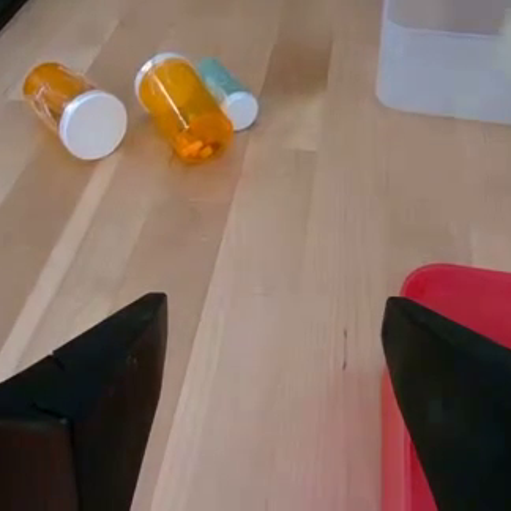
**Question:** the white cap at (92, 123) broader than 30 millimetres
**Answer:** yes

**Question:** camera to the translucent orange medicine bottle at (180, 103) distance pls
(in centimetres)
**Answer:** approx. 33.0 centimetres

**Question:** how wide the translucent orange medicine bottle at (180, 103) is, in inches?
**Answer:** approx. 1.5 inches

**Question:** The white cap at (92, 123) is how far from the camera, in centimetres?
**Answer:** approx. 32.5 centimetres

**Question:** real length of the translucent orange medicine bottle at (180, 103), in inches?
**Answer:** approx. 3.0 inches

